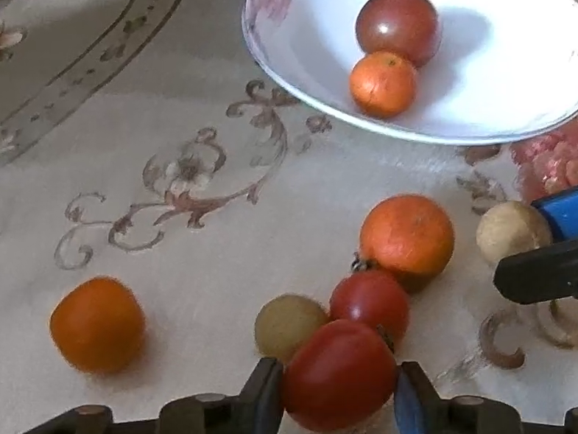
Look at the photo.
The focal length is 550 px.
<question>Would turning the camera to the right make the white floral plate seen at 517,64 drift toward the edge of the frame?</question>
<answer>no</answer>
<question>Imagine wiping the image blank with a sideways stroke beginning at the right border. Does the white floral plate seen at 517,64 vanish ahead of the centre point?</question>
<answer>yes</answer>
<question>A crop window starts centred on the image; to move it farther from the patterned cloth seen at 91,124, should it slide right or left?</question>
<answer>right</answer>
<question>Reading the objects left to right like words in a sentence, does the small orange seen at 96,326 come after or before the dark red tomato seen at 341,376?</question>
<answer>before</answer>
<question>Between saying the patterned cloth seen at 91,124 is on the photo's right and saying it is on the photo's left, which is accurate, the second or the first?</question>
<answer>the second</answer>
